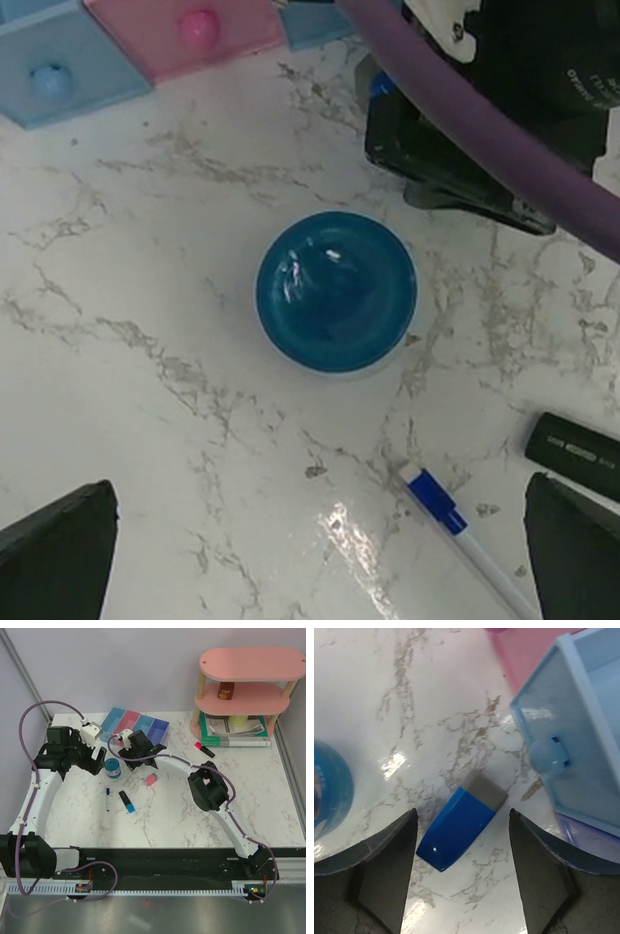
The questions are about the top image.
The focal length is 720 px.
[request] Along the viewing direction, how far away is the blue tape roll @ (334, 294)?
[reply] The blue tape roll @ (334, 294) sits about 28 cm away.
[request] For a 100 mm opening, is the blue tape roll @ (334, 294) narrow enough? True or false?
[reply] true
